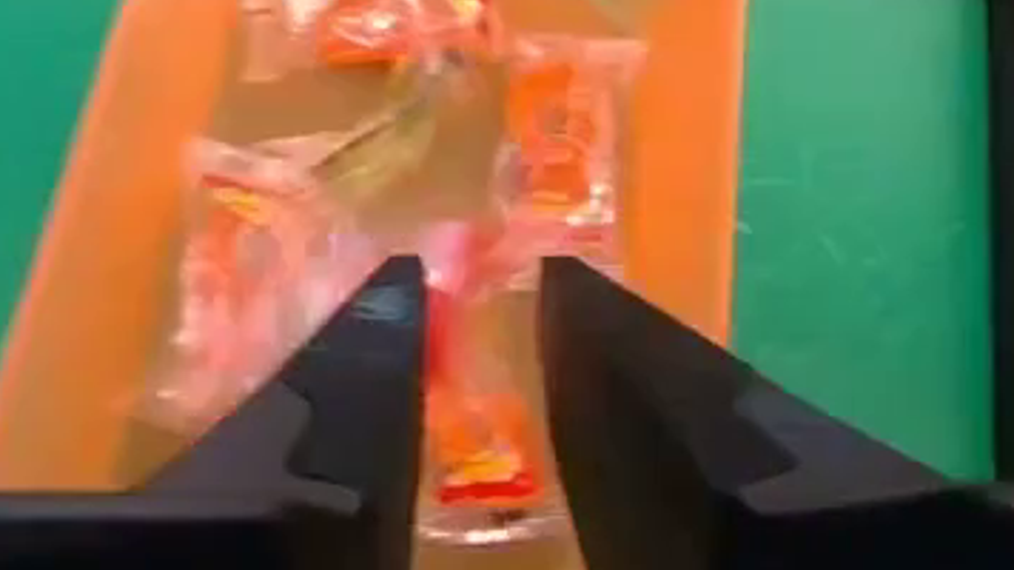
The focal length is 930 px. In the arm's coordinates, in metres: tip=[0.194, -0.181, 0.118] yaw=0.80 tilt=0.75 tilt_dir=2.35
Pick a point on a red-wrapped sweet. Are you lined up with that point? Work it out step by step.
Red-wrapped sweet: at (471, 406)
Where the gripper would land if lowered vertically: (450, 423)
Offset right in the picture ≈ 0.005 m
Offset up in the picture ≈ 0.003 m
Picture right, in the arm's axes = (cos(yaw), sin(yaw)) = (cos(0.80), sin(0.80)) = (0.697, 0.717)
Picture up, in the arm's axes = (-sin(yaw), cos(yaw)) = (-0.717, 0.697)
Move = offset right × picture right + offset up × picture up = 0.005 × (0.697, 0.717) + 0.003 × (-0.717, 0.697) = (0.001, 0.006) m
Goal = tip + move = (0.194, -0.181) + (0.001, 0.006) = (0.195, -0.175) m
Distance to move = √(0.001² + 0.006²) = 0.006 m
Lined up (within 0.02 m)? 0.006 < 0.02, so yes
